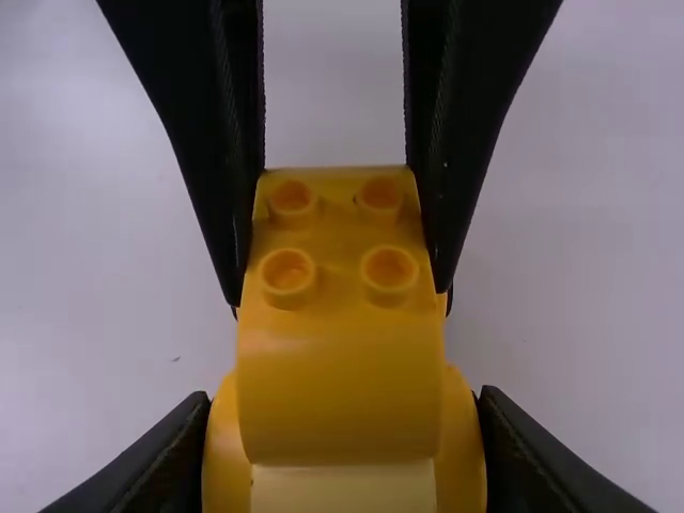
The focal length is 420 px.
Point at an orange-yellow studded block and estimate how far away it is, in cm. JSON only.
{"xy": [340, 347], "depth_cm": 7.0}
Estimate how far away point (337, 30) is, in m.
0.232
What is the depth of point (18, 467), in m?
0.107
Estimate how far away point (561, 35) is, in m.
0.222
